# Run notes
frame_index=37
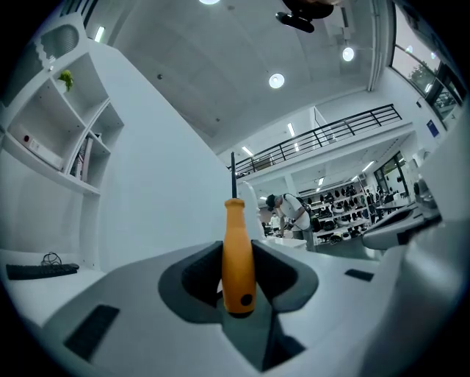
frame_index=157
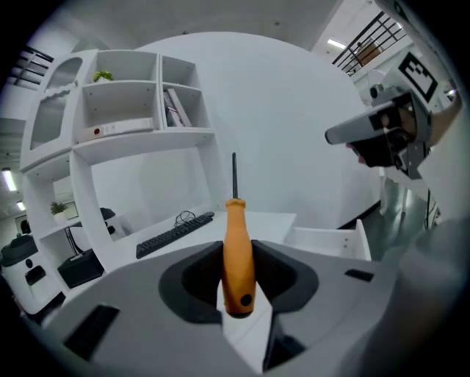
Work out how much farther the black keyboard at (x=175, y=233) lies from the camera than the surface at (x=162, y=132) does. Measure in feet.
0.3

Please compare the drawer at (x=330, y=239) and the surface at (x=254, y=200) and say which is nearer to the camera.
drawer at (x=330, y=239)

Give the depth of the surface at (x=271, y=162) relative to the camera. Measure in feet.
2.8

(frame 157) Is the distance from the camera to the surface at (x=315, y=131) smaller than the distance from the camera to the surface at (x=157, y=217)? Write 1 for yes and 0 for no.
1

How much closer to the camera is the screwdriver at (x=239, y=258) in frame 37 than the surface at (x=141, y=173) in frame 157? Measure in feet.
2.5

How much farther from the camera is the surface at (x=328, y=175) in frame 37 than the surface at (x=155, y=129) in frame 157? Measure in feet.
12.1

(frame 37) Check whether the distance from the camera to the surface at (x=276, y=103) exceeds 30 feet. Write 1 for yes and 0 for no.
0

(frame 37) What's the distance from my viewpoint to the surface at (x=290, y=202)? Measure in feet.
5.6

